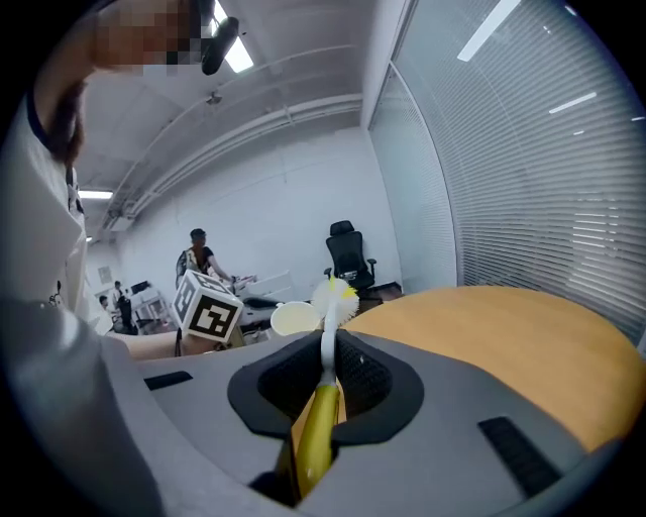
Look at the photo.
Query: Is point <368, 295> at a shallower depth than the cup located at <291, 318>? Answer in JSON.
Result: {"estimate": false}
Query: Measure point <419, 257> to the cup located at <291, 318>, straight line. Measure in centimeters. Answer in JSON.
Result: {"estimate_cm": 151.6}
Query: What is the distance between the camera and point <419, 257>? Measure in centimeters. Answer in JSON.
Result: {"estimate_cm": 141.5}
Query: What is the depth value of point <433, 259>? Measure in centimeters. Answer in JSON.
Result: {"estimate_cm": 115.8}
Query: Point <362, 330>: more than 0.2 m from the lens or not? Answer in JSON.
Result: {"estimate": true}
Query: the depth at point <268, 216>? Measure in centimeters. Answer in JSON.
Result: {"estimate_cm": 222.9}
